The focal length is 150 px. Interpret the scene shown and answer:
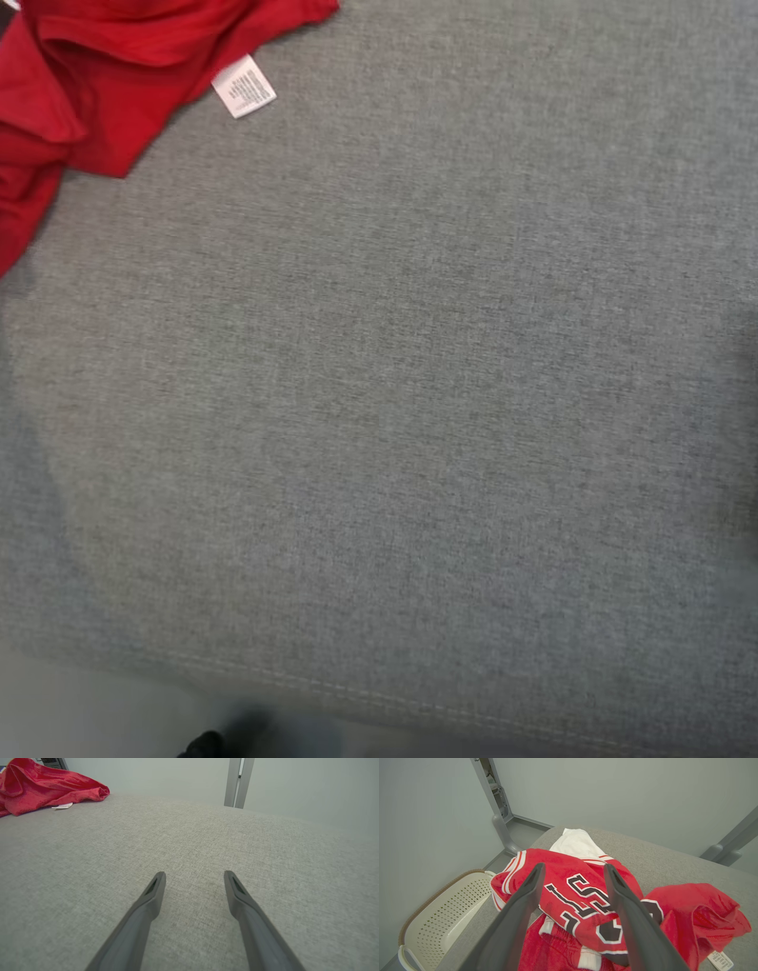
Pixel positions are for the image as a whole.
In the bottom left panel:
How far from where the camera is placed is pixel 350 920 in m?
0.09

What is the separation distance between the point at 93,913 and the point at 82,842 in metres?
0.10

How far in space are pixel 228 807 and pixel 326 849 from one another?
16.2 cm

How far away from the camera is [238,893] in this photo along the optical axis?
83 mm

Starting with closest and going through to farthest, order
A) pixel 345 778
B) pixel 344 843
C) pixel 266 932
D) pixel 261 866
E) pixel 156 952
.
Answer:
pixel 266 932
pixel 156 952
pixel 261 866
pixel 344 843
pixel 345 778

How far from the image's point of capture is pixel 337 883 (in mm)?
118

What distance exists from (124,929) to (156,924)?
33 mm

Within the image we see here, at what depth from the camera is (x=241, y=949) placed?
82 millimetres

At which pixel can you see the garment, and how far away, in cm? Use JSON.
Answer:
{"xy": [44, 791], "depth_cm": 25.0}

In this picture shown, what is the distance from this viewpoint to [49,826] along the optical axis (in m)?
0.20

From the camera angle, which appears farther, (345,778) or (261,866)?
(345,778)

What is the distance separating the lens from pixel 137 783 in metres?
0.69

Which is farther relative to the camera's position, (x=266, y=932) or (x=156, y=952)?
(x=156, y=952)

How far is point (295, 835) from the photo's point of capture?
18.2 centimetres

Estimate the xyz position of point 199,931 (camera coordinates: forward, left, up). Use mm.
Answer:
(90, -6, -42)

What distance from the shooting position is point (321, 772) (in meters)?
0.40

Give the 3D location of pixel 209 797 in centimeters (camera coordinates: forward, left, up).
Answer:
(58.7, -8.2, 26.7)

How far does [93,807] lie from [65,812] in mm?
44
